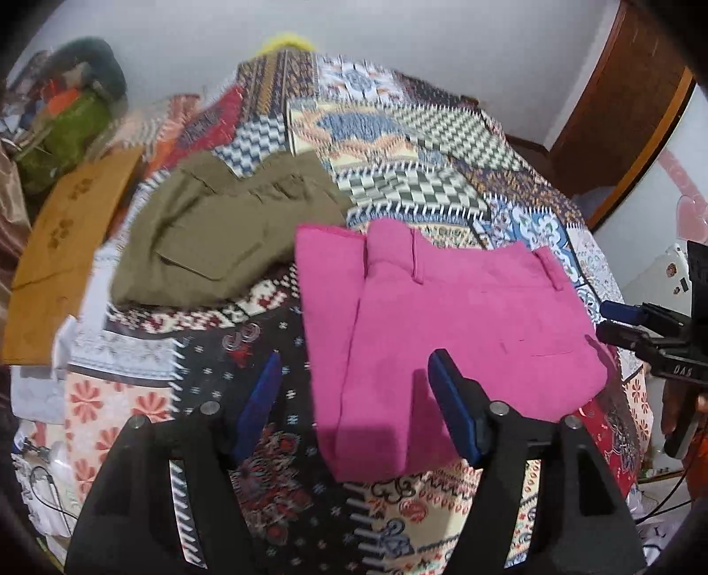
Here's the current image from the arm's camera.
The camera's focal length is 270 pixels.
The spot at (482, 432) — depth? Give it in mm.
~67 millimeters.

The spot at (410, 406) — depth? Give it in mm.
~132 millimeters.

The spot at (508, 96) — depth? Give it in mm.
~1335 millimeters.

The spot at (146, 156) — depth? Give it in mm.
~498 millimeters.

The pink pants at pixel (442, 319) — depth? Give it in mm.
~162 millimeters.

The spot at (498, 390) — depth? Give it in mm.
~140 millimeters.

